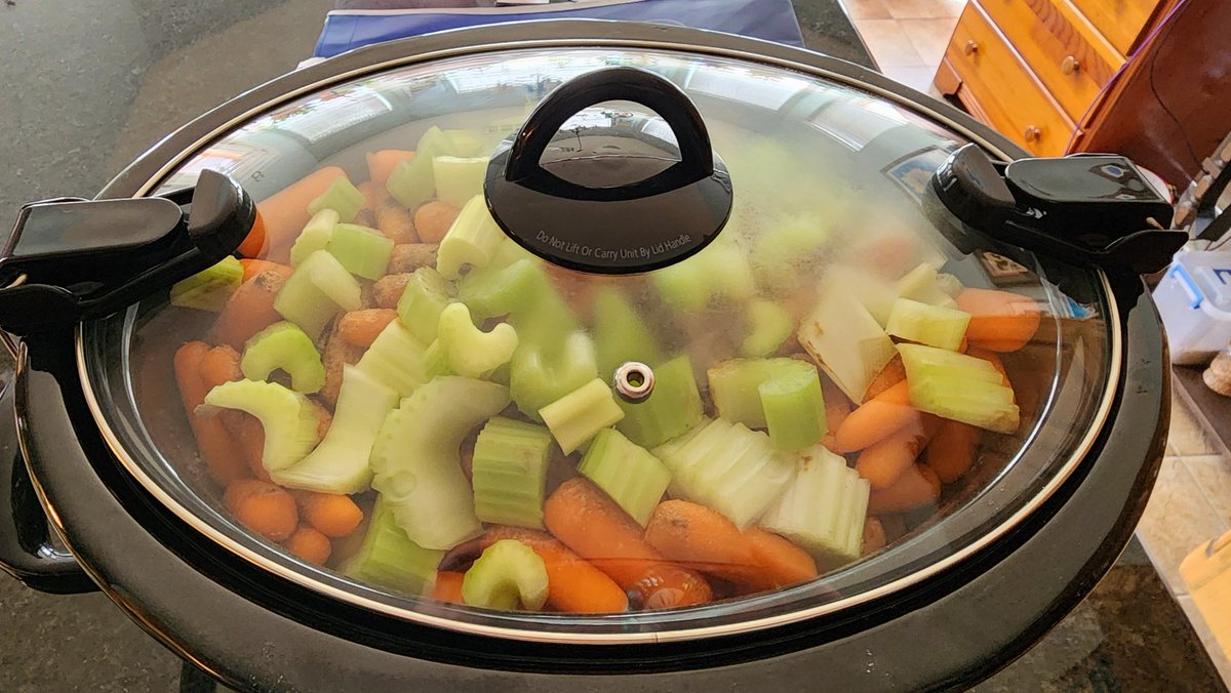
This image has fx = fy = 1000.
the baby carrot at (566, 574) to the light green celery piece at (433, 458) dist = 5.1 centimeters.
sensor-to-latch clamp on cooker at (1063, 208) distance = 30.7 centimeters.
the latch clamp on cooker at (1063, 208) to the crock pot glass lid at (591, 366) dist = 15.3 centimeters.
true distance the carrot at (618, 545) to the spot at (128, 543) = 12.6 centimeters.
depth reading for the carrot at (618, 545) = 27.5 centimeters.
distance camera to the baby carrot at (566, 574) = 26.9 centimeters.
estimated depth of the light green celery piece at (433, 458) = 28.4 centimeters.
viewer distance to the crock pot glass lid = 29.3 centimeters.
